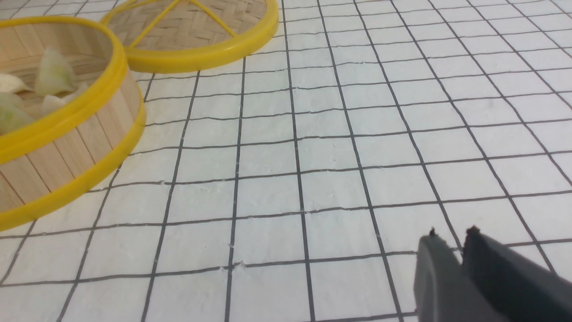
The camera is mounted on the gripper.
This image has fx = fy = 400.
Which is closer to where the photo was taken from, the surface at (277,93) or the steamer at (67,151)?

steamer at (67,151)

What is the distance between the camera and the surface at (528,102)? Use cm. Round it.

36

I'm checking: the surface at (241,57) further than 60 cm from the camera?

No

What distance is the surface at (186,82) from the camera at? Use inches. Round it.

17

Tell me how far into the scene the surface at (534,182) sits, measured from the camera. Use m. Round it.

0.29

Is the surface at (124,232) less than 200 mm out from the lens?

No

